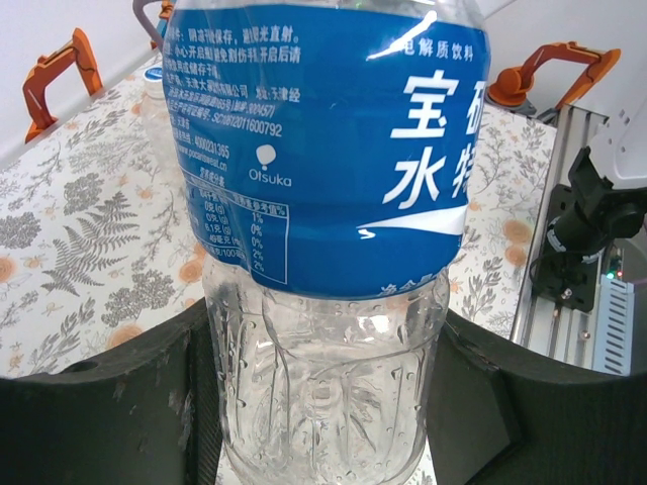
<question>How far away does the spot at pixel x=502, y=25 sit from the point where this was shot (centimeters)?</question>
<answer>approximately 65.3 cm</answer>
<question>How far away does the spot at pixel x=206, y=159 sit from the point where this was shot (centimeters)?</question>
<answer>approximately 7.1 cm</answer>
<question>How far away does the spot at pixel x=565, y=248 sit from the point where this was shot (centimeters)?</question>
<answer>approximately 50.1 cm</answer>
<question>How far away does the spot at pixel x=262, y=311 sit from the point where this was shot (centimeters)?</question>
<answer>approximately 8.4 cm</answer>
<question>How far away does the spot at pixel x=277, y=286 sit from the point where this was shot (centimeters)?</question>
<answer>approximately 7.3 cm</answer>
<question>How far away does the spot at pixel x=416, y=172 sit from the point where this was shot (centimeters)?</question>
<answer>approximately 6.3 cm</answer>
